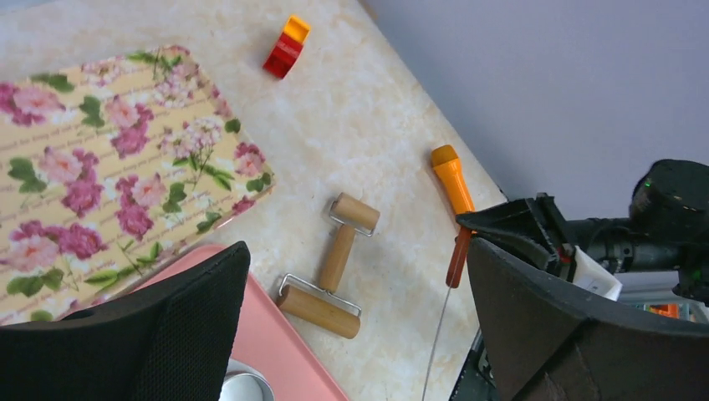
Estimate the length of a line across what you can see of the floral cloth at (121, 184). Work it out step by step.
Actual span ≈ 23.0 cm
Endpoints: (95, 63), (142, 275)
Apparent span = sqrt((142 - 95)^2 + (275 - 63)^2) = 217 px
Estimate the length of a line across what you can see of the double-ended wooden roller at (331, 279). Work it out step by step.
Actual span ≈ 17.0 cm
Endpoints: (313, 323), (363, 204)
Apparent span = sqrt((363 - 313)^2 + (323 - 204)^2) = 129 px
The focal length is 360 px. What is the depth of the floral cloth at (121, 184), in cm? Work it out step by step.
Depth = focal length * actual span / apparent span = 360 * 23.0 / 217 = 38.2 cm
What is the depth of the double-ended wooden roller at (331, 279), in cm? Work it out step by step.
Depth = focal length * actual span / apparent span = 360 * 17.0 / 129 = 47.4 cm
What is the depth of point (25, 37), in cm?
35.8
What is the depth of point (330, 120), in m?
0.55
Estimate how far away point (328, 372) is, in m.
0.44
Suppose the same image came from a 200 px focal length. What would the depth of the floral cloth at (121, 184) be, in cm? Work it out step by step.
Depth = focal length * actual span / apparent span = 200 * 23.0 / 217 = 21.2 cm
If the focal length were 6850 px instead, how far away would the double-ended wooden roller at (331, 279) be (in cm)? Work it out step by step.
Depth = focal length * actual span / apparent span = 6850 * 17.0 / 129 = 902.7 cm
